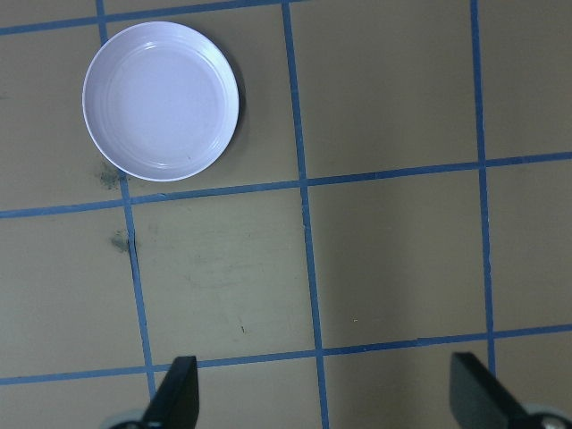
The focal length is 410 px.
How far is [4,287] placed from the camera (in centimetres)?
57.2

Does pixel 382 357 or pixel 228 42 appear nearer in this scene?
pixel 228 42

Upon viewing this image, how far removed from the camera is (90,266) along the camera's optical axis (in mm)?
569

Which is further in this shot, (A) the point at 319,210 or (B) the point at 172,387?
(A) the point at 319,210

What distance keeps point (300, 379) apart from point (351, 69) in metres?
0.431

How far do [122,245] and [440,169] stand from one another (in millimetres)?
443

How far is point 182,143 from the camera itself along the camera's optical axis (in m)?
0.549

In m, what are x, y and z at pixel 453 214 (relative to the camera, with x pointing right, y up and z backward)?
(0.220, -0.004, -0.560)

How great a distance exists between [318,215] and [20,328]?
0.448m

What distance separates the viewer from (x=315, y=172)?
0.556 meters

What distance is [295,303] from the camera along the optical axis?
573 mm

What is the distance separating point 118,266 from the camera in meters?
0.569

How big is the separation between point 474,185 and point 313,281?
0.254 meters

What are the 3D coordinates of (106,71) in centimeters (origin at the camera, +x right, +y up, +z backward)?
(-23.6, 18.1, -52.9)

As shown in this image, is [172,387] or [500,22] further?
[500,22]

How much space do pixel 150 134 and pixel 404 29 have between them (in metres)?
0.360

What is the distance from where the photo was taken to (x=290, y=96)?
1.793 feet

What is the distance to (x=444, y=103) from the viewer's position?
0.546 m

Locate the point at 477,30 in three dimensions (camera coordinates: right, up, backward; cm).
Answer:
(24.3, 23.7, -53.7)

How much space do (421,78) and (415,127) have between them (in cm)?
6.4

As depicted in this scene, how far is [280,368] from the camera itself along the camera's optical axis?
0.582 m
